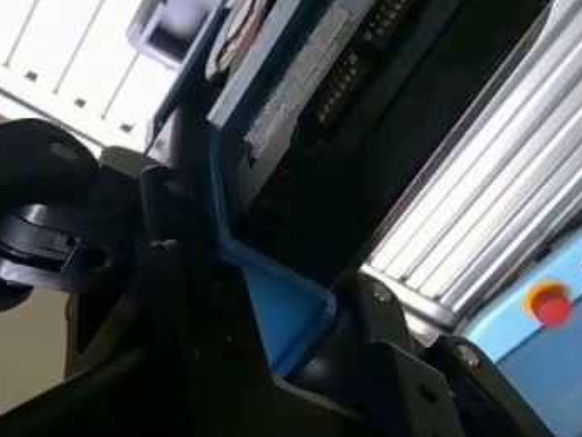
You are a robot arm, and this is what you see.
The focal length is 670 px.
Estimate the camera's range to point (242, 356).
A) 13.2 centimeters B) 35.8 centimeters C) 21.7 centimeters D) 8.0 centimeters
D
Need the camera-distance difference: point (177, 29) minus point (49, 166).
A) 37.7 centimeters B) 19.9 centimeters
A
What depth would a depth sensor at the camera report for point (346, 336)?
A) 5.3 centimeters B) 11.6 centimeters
B
